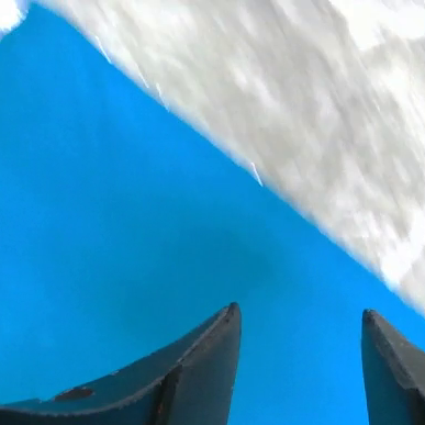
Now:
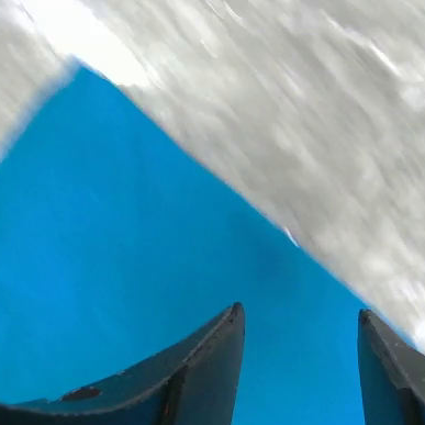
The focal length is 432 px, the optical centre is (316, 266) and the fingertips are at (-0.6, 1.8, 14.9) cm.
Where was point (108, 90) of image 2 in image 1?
[64, 28]
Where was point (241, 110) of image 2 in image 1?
[198, 50]
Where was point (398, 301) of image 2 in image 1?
[364, 237]
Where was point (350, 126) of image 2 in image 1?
[304, 64]
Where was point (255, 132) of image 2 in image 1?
[214, 72]
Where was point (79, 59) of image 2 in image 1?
out of view
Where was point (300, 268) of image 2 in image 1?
[268, 211]
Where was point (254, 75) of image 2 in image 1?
[209, 15]
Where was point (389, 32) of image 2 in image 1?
out of view
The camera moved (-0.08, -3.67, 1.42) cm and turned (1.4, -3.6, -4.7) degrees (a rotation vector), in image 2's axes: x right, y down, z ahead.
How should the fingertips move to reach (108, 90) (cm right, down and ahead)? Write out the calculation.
In image 1: (64, 28)
Lens distortion: small
With the camera's turn undone = (64, 28) rotated by (-1.4, 3.6, 4.7) degrees = (121, 31)
Parallax in y = 31 - 90 = -59 px
Pixels from centre = 31 - 266 = -235 px
Depth = (focal length * move down - pixels from centre * move ahead) / parallax = (432 * (-3.67) - (-235) * 1.42) / (-59) = (-1585.44 - (-333.7)) / (-59) = -1251.74 / (-59) = 21.2 cm
Right of the camera: about -10.4 cm
Down from the camera: about -8.7 cm
Offset = (right, down, depth) - fingertips = (-10.4, -8.7, 21.2) - (-0.6, 1.8, 14.9) = (-9.8, -10.5, 6.3) cm
Between the fingers? no
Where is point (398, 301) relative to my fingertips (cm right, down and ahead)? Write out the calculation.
In image 1: (364, 237)
Lens distortion: small
With the camera's turn undone = (364, 237) rotated by (-1.4, 3.6, 4.7) degrees = (393, 253)
Parallax in y = 253 - 301 = -48 px
Pixels from centre = 253 - 266 = -13 px
Depth = (focal length * move down - pixels from centre * move ahead) / parallax = (432 * (-3.67) - (-13) * 1.42) / (-48) = (-1585.44 - (-18.46)) / (-48) = -1566.98 / (-48) = 32.6 cm
Right of the camera = (x - centre x) * depth / focal length = (398 - 316) * 32.6 / 432 = 6.2 cm
Down from the camera = (y - centre y) * depth / focal length = (301 - 266) * 32.6 / 432 = 2.6 cm
Offset = (right, down, depth) - fingertips = (6.2, 2.6, 32.6) - (-0.6, 1.8, 14.9) = (6.8, 0.8, 17.7) cm
Between the fingers? no
